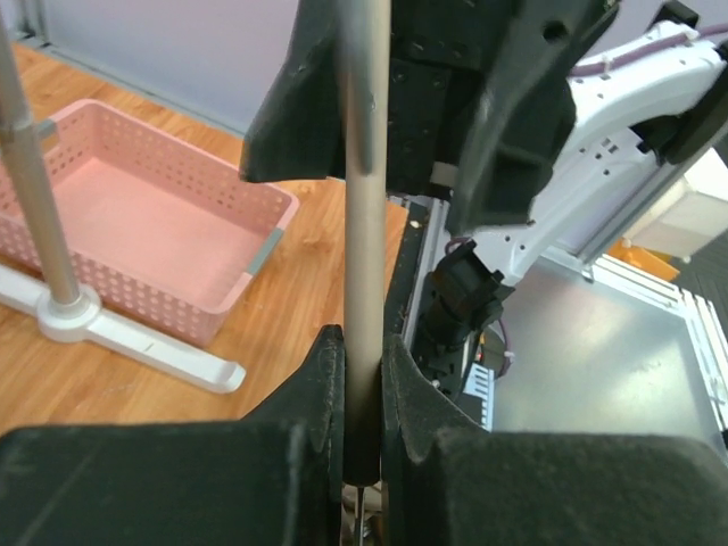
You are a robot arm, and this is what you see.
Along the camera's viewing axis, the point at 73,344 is 49 cm out.
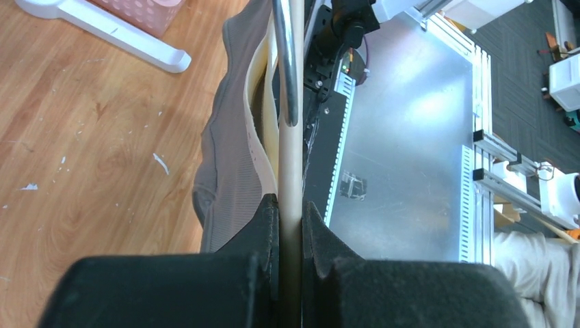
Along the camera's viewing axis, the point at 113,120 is 38 cm out.
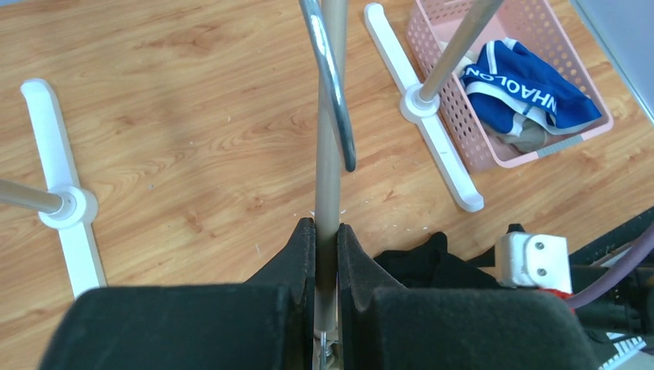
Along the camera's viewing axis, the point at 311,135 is 51 cm out.
